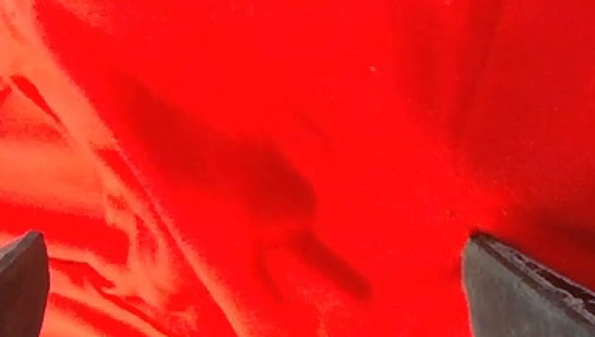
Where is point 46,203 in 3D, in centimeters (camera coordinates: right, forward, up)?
(-9.5, 26.1, -1.3)

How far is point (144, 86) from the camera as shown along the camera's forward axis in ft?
0.573

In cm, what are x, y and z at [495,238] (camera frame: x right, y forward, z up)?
(4.0, 14.3, -1.4)

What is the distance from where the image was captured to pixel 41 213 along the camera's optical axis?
26.3 centimetres

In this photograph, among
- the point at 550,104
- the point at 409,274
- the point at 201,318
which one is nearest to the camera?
the point at 550,104

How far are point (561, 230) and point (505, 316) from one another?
0.023m

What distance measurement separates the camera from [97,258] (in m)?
0.241

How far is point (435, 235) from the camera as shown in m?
0.153

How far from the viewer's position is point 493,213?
0.144m

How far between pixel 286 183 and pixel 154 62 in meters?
0.045

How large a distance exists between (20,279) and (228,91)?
0.213 ft

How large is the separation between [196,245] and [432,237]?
0.190ft

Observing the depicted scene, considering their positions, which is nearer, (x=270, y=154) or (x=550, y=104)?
(x=550, y=104)

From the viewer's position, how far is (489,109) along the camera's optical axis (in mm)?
137

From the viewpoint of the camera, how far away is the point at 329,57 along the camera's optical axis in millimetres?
151

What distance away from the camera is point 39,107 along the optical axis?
0.776ft

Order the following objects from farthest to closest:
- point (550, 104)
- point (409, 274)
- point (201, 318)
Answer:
point (201, 318)
point (409, 274)
point (550, 104)

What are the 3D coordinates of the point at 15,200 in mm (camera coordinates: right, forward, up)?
(-112, 273, -12)

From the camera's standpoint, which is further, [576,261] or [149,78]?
[149,78]

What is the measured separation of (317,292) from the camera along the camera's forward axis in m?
0.168

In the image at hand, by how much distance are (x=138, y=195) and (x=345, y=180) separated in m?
0.067

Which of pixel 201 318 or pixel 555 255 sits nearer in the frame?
pixel 555 255

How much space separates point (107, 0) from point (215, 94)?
0.036 m
